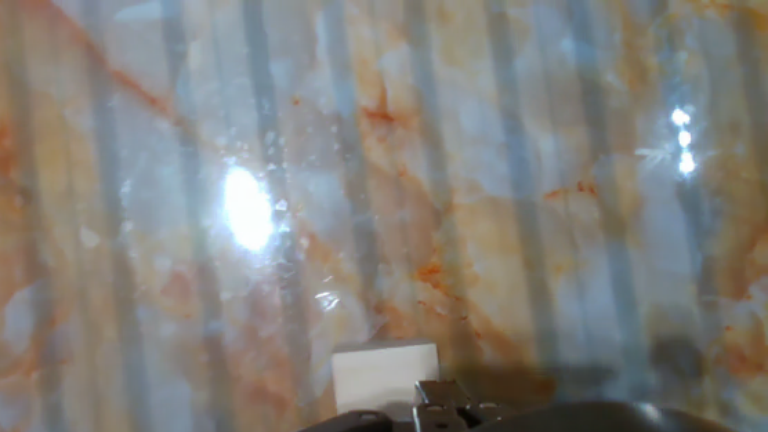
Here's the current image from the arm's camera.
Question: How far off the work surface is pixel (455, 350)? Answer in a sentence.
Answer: Measured up from the work surface, pixel (455, 350) is at 0.000m.

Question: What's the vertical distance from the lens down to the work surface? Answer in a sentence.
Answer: The lens's height over the work surface is 0.347m.

